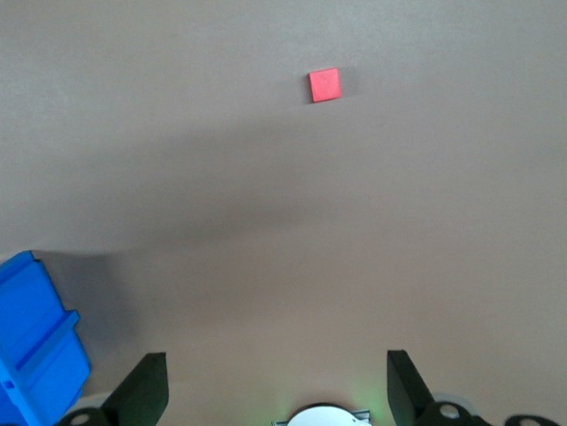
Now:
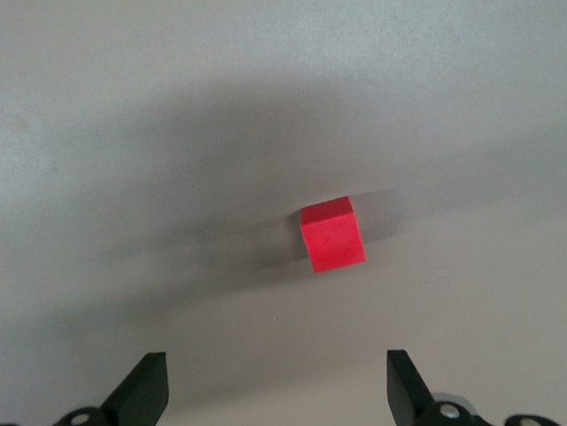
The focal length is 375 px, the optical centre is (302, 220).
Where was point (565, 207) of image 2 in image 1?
[451, 85]
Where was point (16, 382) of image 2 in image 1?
[123, 175]
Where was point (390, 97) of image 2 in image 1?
[362, 12]
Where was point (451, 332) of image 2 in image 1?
[388, 161]
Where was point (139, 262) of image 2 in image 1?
[213, 97]
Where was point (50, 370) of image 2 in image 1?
[146, 168]
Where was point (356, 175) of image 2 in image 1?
[341, 55]
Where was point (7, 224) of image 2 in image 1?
[141, 66]
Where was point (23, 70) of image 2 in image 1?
out of view
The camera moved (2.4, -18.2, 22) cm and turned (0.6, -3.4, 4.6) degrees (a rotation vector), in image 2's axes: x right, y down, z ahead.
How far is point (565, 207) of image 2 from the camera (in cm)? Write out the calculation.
Match in image 1: (451, 85)
Lens distortion: small
With the camera's turn undone = (451, 85) rotated by (-0.6, 3.4, -4.6) degrees = (465, 73)
Shift in y = 73 - 207 = -134 px
Pixels from centre = 73 - 220 = -147 px
Depth = (focal length * move down - pixels from centre * move ahead) / shift = (375 * (-18.2) - (-147) * 22) / (-134) = (-6825 - (-3234)) / (-134) = -3591 / (-134) = 26.8 cm
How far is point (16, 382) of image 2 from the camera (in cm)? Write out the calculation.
Match in image 1: (123, 175)
Lens distortion: small
With the camera's turn undone = (123, 175) rotated by (-0.6, 3.4, -4.6) degrees = (147, 193)
Shift in y = 193 - 382 = -189 px
Pixels from centre = 193 - 220 = -27 px
Depth = (focal length * move down - pixels from centre * move ahead) / shift = (375 * (-18.2) - (-27) * 22) / (-189) = (-6825 - (-594)) / (-189) = -6231 / (-189) = 33.0 cm
